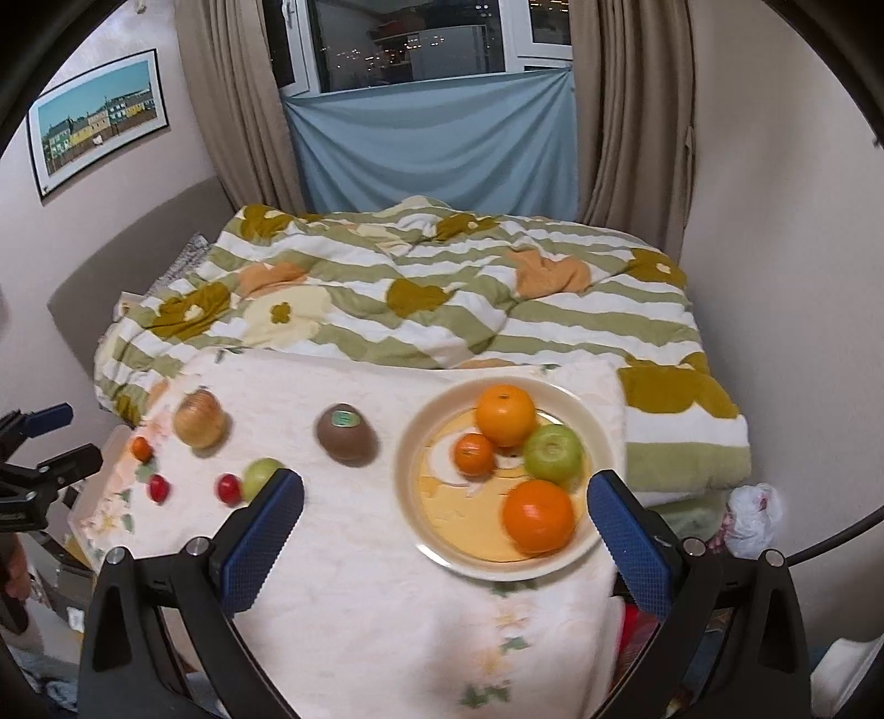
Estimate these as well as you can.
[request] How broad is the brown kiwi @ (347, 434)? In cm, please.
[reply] roughly 6.8 cm
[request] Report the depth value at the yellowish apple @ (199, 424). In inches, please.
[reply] It's 12.5 in away.
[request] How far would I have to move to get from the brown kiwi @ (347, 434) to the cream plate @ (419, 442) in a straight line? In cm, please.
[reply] Estimated: 6.8 cm.
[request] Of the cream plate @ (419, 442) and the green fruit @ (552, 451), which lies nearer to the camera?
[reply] That's the green fruit.
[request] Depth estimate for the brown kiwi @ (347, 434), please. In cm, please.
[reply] The brown kiwi @ (347, 434) sits about 30.7 cm away.
